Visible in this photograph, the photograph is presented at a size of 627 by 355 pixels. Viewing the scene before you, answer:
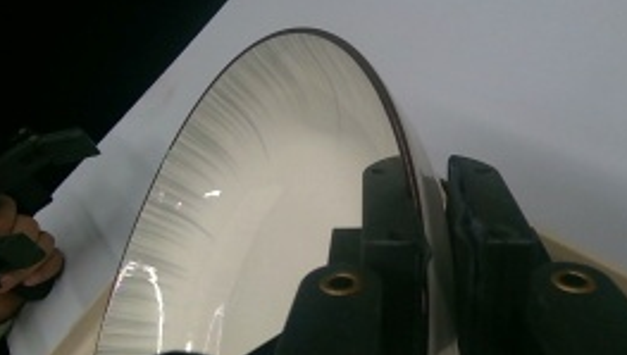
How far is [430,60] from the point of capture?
0.328m

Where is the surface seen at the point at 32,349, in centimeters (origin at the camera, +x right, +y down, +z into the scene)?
(-20.7, 12.8, 41.8)

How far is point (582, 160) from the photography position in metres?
0.233

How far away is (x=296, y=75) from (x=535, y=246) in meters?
0.107

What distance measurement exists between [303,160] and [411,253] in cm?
9.8

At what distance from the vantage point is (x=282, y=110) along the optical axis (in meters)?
0.170

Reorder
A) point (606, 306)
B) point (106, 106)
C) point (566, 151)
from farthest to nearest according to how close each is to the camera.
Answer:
1. point (106, 106)
2. point (566, 151)
3. point (606, 306)

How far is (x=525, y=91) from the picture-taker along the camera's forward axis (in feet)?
0.893

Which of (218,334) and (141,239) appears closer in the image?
(218,334)

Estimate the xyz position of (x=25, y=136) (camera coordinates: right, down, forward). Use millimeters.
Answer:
(-210, -30, 410)

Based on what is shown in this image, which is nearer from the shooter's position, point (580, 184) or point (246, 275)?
point (246, 275)

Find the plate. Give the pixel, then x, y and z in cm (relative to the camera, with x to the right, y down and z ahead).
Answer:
(237, 239), at (-2.6, 2.2, 18.9)

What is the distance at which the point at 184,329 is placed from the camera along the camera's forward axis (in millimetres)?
195

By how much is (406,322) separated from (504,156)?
208mm

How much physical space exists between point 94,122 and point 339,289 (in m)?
0.637

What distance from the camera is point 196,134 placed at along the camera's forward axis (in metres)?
0.198

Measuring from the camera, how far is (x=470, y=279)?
0.074 metres

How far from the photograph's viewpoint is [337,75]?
0.144 m
